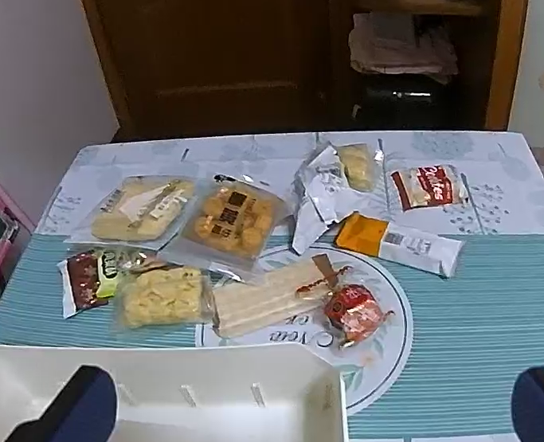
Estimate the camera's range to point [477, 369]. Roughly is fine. 38 centimetres
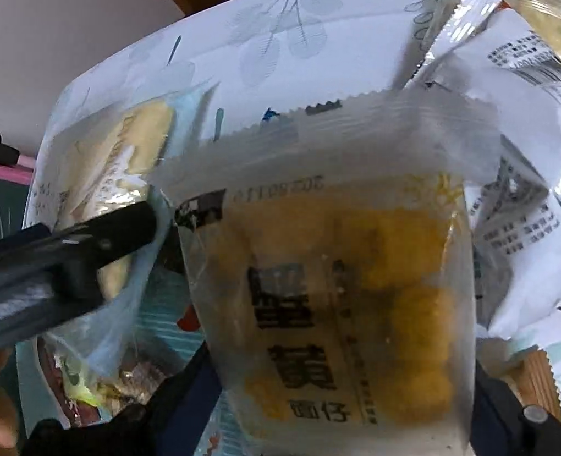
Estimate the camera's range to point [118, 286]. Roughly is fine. 13 centimetres
